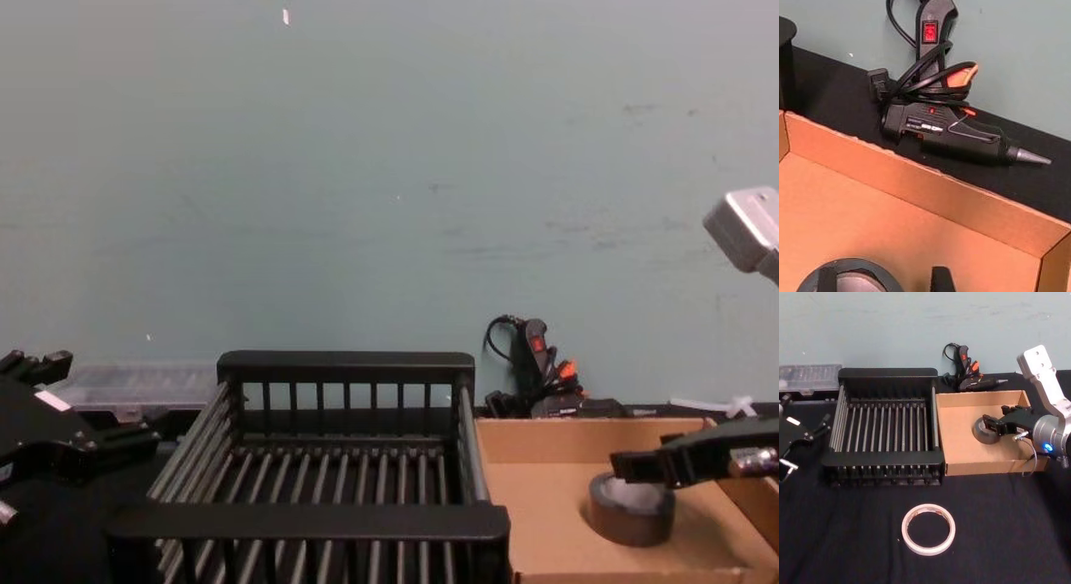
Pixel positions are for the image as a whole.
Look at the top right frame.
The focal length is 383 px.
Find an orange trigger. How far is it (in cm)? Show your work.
Location: (960, 77)
Edge pixels: (948, 84), (977, 71)
Apparent span = √((977 − 948)² + (84 − 71)²) = 32 px
True span ≈ 2.3 cm
Distance from the camera = focal length × true span / apparent span = 383 × 2.3 / 32 = 27.5 cm
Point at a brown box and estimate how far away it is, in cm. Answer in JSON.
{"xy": [908, 182], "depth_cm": 24.9}
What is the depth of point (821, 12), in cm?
33.1
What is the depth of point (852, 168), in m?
0.265
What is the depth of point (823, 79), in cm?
34.5
